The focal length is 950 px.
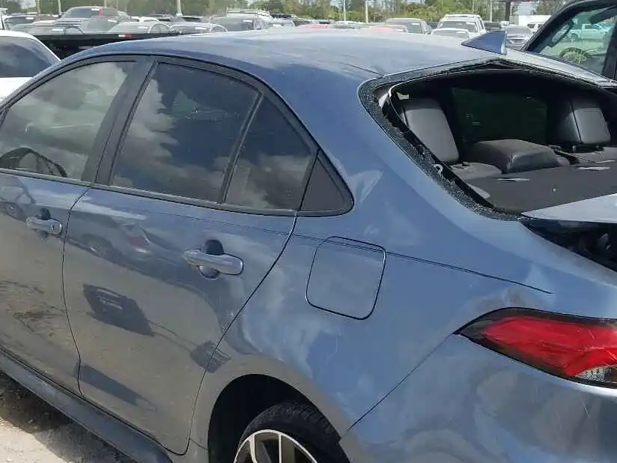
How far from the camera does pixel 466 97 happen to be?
3337mm

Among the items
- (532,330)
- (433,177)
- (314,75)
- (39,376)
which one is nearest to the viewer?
(532,330)

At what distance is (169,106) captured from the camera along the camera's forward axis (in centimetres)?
325

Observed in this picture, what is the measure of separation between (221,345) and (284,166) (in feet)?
1.75

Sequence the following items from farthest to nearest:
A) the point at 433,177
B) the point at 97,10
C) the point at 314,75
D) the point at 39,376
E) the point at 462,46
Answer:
the point at 97,10
the point at 39,376
the point at 462,46
the point at 314,75
the point at 433,177

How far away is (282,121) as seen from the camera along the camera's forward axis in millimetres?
2767

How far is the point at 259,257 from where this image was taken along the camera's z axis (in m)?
2.62

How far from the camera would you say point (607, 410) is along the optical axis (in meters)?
1.88

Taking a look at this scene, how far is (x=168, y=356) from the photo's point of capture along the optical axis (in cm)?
297

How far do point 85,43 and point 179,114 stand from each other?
40.5 ft

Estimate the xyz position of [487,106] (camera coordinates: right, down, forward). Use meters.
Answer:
(0.66, -0.46, 3.47)

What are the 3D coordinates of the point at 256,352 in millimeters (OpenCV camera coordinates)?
(-137, 323, 2540)

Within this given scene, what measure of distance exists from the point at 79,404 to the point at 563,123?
206 cm

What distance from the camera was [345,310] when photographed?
7.60ft

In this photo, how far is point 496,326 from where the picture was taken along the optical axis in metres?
2.01

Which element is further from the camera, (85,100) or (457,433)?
(85,100)

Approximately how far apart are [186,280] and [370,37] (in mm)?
1061

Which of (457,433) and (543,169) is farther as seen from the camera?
(543,169)

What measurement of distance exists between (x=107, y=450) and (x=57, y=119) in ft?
4.44

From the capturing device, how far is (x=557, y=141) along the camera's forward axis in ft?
11.1

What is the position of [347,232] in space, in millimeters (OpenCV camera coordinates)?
(100, 3, 2403)

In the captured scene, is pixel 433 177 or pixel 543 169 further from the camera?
pixel 543 169

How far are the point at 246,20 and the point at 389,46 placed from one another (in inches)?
1262
